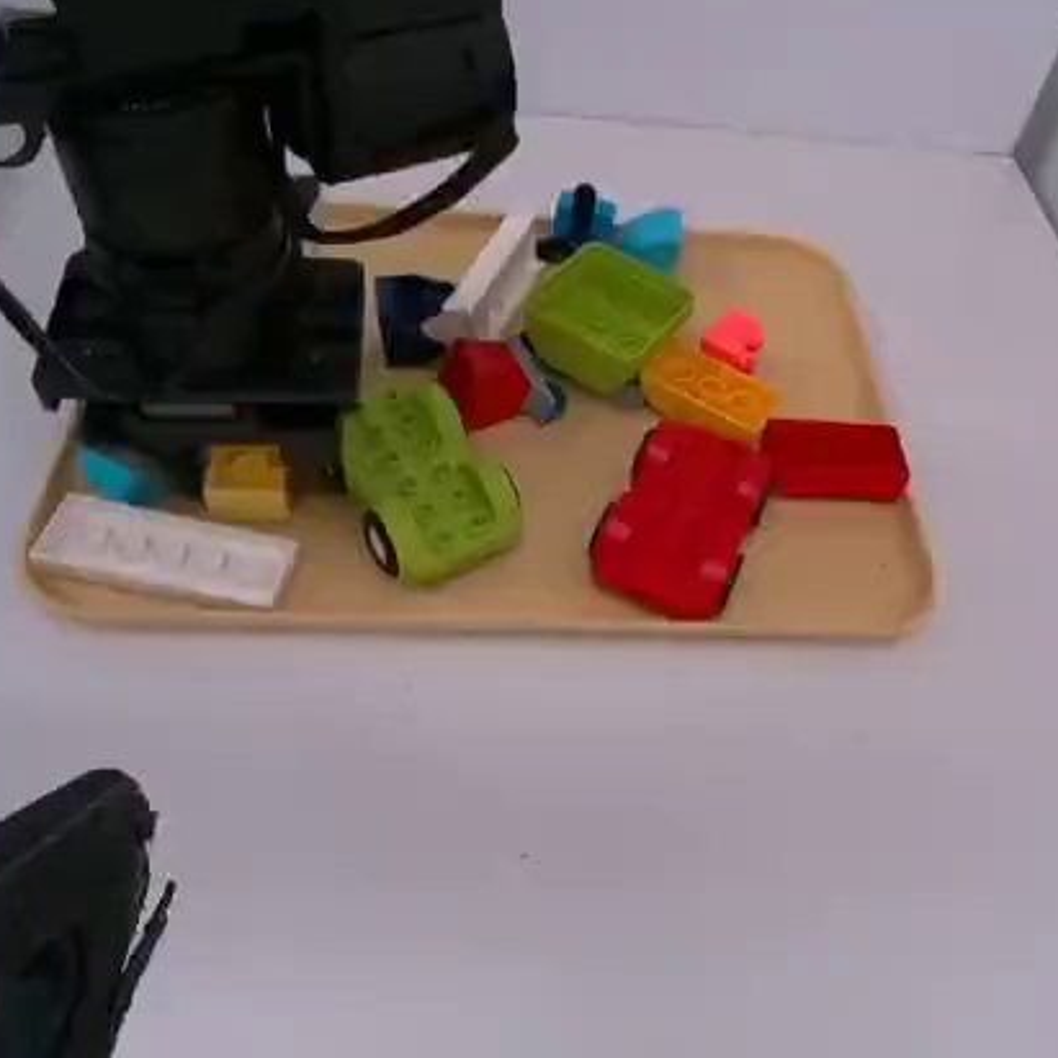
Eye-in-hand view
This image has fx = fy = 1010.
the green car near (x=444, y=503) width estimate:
2.2 in
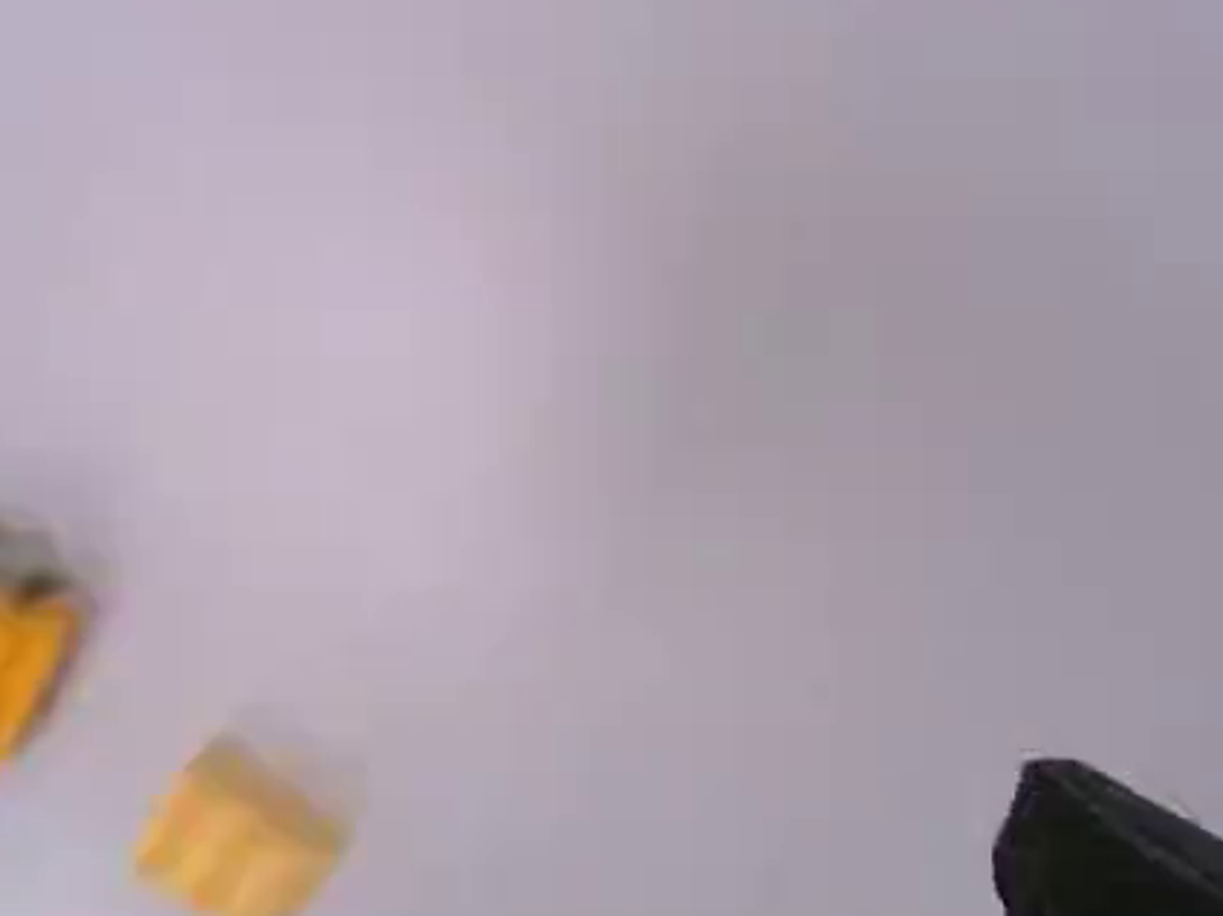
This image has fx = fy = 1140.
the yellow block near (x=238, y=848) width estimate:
1.9 in
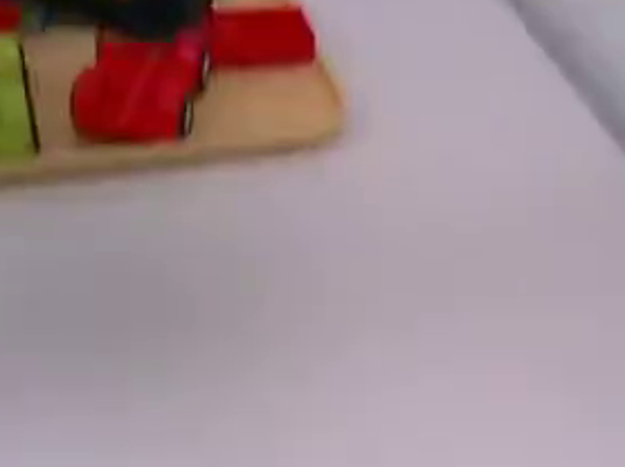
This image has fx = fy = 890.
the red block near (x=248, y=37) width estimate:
1.4 in
